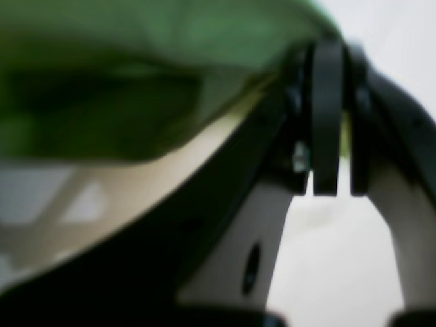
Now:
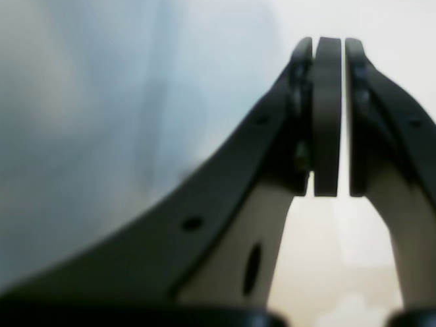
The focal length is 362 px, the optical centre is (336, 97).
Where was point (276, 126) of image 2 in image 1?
on the gripper
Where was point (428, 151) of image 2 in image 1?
on the gripper
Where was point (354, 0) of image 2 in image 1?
hidden
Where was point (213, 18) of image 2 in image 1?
hidden
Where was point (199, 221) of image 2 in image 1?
on the gripper
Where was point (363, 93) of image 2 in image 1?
on the gripper
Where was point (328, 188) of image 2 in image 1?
on the gripper
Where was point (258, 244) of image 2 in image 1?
on the gripper
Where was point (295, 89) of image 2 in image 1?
on the gripper
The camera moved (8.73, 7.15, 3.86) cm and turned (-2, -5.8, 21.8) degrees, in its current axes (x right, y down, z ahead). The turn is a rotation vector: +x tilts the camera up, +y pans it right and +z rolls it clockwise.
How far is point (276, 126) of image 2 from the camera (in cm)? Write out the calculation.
In image 1: it moves with the camera, so can't triangulate
Depth ≈ 8.1 cm
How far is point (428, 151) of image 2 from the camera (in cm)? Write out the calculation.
In image 1: it moves with the camera, so can't triangulate
Depth ≈ 7.3 cm
